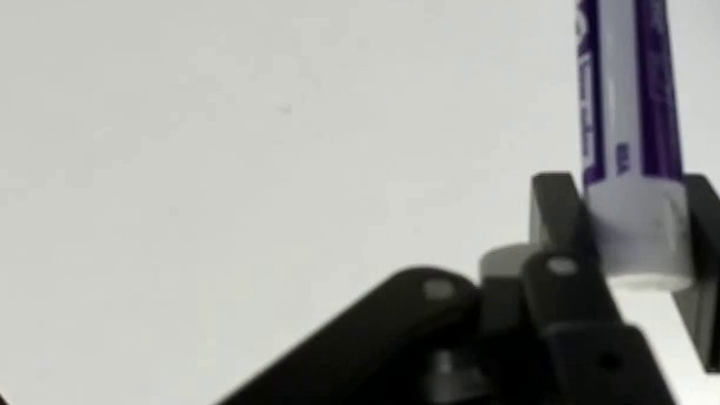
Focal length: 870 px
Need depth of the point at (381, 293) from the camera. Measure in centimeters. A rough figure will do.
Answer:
12 cm, roughly.
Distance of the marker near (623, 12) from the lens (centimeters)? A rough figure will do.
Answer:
It's about 16 cm away.
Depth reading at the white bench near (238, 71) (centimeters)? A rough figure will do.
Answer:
Estimated at 25 cm.
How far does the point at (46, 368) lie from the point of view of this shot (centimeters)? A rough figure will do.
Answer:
The camera is 29 cm from the point at (46, 368).
